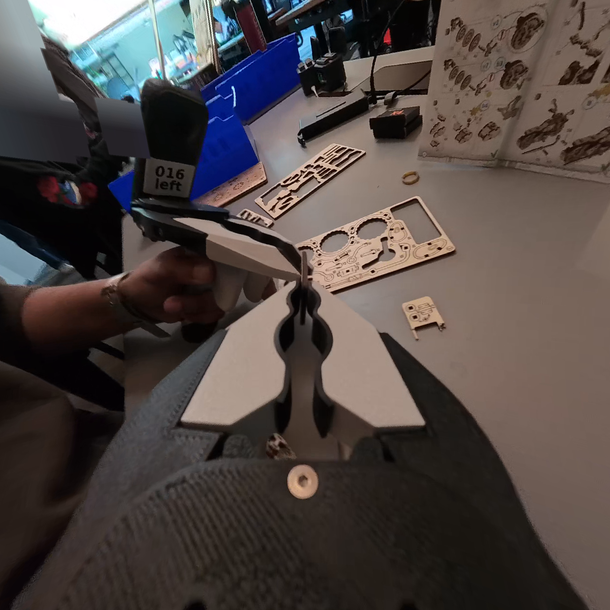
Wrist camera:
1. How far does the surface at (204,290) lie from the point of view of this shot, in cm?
~22.5 cm.
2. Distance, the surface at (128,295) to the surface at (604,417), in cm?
~33.8 cm.
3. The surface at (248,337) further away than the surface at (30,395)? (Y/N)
N.
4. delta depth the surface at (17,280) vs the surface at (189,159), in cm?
~296.7 cm.
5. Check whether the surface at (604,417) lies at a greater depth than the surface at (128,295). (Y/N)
N.
